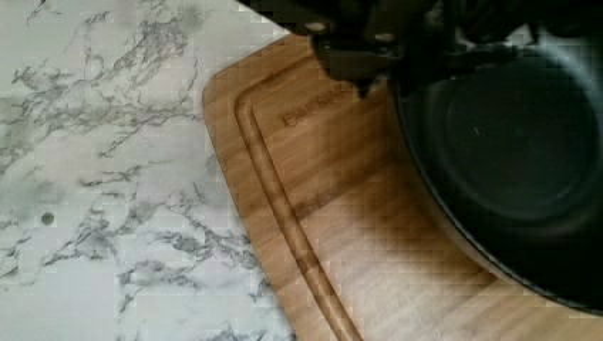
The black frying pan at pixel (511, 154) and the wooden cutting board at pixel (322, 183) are 9.6 centimeters apart.
